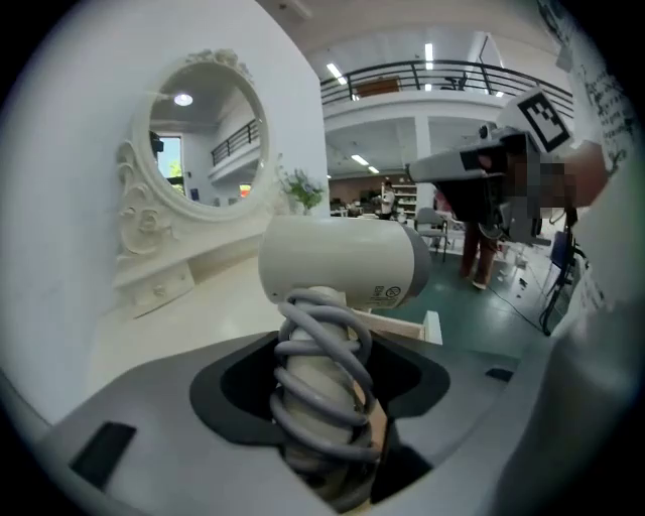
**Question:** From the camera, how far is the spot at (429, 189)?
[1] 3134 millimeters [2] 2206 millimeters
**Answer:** 2

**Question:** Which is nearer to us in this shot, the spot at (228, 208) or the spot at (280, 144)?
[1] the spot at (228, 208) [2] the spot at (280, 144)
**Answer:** 1

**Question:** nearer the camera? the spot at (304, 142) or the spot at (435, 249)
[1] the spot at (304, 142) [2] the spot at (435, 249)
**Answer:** 1

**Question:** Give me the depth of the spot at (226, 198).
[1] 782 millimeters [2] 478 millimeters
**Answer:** 2

